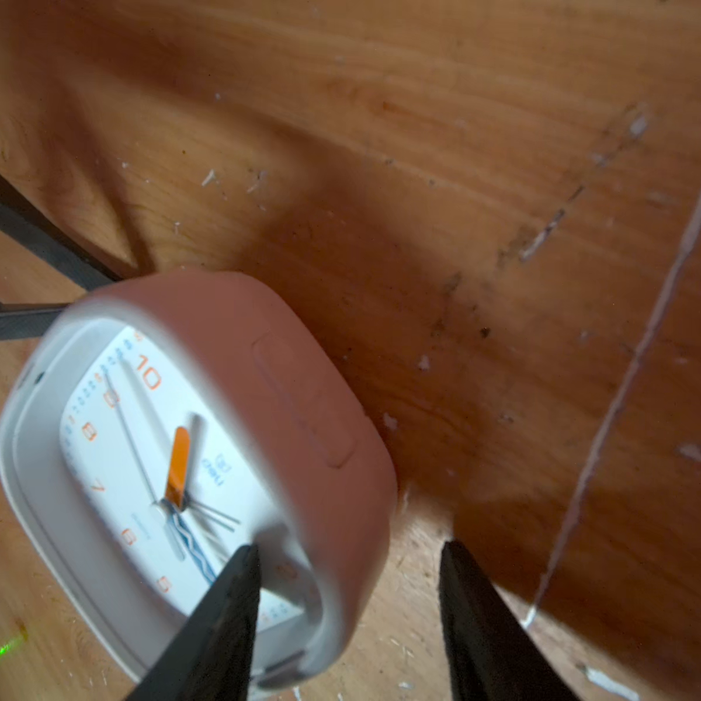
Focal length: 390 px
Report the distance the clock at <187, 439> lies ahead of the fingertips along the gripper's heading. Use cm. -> 2.2 centimetres.
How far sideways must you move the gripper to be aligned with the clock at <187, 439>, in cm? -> 4.6 centimetres left.
